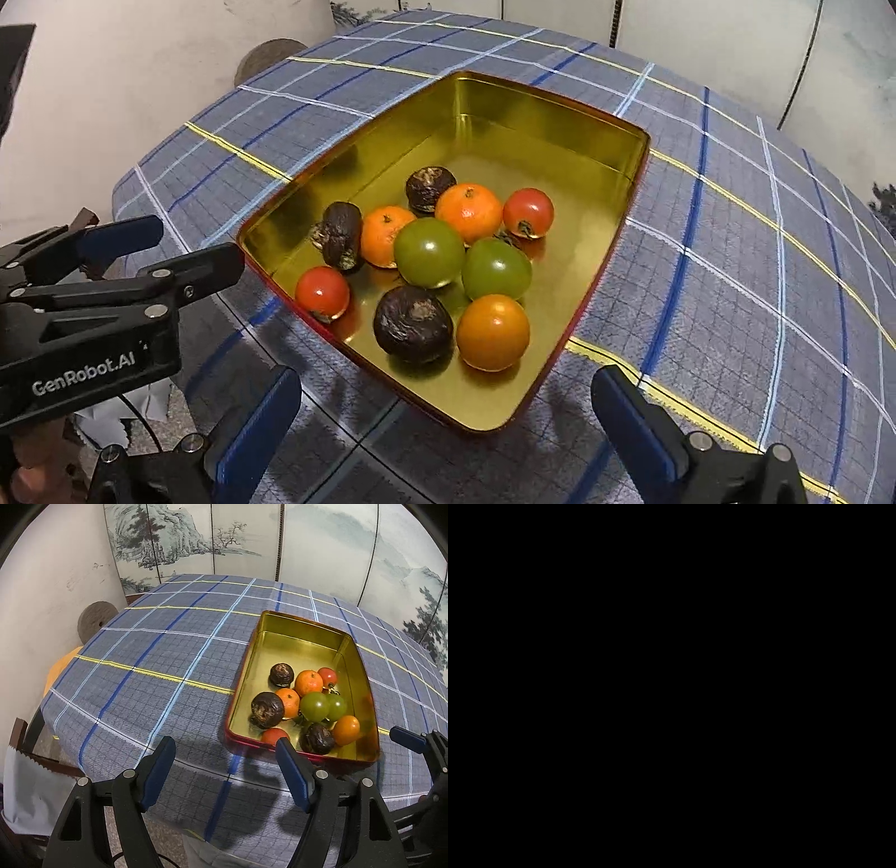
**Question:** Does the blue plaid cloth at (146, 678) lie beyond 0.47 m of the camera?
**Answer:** no

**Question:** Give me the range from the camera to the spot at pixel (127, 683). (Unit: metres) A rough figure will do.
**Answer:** 0.25

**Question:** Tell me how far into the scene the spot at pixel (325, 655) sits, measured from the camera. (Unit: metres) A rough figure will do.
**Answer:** 0.27

